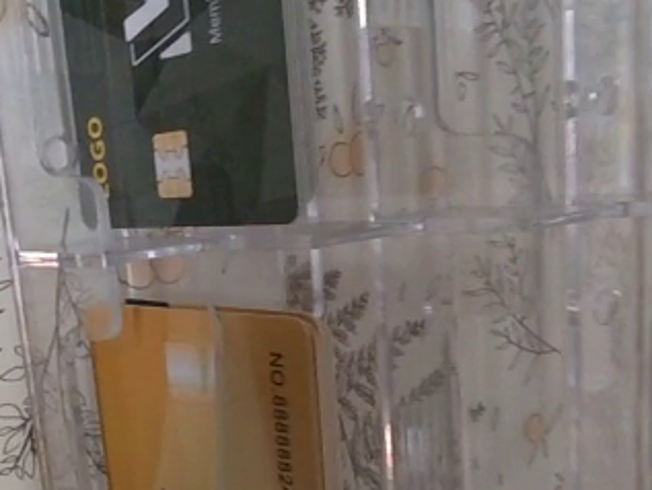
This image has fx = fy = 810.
> Need to know the nearer one: pixel (395, 138) or pixel (609, 458).
Pixel (395, 138) is nearer.
> Depth ordering question: pixel (103, 285) in front of pixel (424, 466) relative to the camera?
Yes
> For this photo, is pixel (400, 223) or pixel (198, 151) closer to the camera?
pixel (198, 151)
> How far away does pixel (414, 221) sit from the point where this was shot? In cm, please.
Roughly 21.7 centimetres.
> Please give distance of pixel (424, 466) from pixel (103, 285). In cm, please.
Best guess: 11.2 centimetres.
